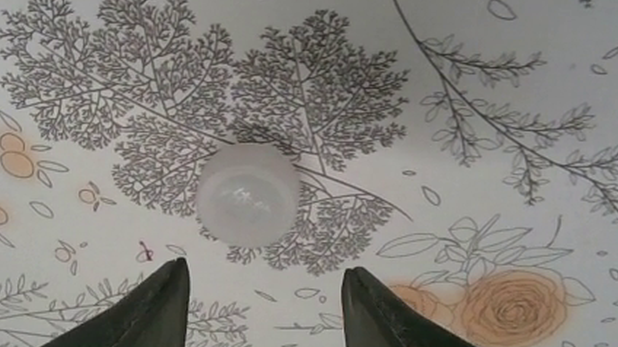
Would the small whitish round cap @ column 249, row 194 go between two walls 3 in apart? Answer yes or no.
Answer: yes
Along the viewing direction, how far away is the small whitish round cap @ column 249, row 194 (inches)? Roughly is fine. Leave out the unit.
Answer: 7
